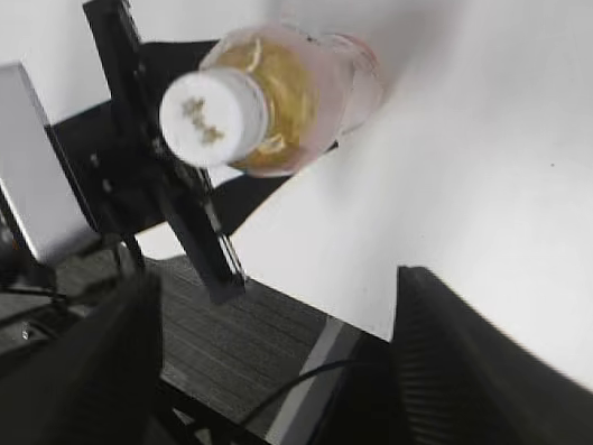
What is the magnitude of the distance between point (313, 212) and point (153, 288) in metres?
0.298

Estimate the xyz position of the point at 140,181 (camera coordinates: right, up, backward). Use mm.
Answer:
(-73, 19, -255)

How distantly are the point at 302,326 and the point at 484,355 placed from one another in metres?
1.263

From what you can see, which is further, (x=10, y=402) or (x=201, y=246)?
(x=201, y=246)

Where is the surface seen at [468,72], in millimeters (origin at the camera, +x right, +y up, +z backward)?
(104, 92, -335)

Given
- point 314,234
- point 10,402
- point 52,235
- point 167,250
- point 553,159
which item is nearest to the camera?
point 10,402

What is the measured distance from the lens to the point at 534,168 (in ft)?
1.073

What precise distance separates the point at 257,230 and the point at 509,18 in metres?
0.228

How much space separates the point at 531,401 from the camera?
0.073 metres

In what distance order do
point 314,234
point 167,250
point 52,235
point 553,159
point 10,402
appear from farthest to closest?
1. point 167,250
2. point 314,234
3. point 553,159
4. point 52,235
5. point 10,402

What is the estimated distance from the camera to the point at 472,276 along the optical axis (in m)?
0.355

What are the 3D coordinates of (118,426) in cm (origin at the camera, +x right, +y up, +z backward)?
(-3.0, -3.4, -9.4)

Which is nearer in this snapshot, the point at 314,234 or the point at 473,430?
the point at 473,430

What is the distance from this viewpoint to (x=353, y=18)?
0.364 m

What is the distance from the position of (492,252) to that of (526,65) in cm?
11.3

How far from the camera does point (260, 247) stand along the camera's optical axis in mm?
433

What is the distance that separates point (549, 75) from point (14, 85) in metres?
0.278

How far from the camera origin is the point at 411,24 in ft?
1.135

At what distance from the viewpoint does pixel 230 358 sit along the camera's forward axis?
1454 millimetres

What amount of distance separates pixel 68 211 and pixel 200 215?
6.1 centimetres

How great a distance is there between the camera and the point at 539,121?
0.321 meters

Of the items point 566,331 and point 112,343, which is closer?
point 112,343

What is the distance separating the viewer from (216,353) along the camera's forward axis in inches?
58.09
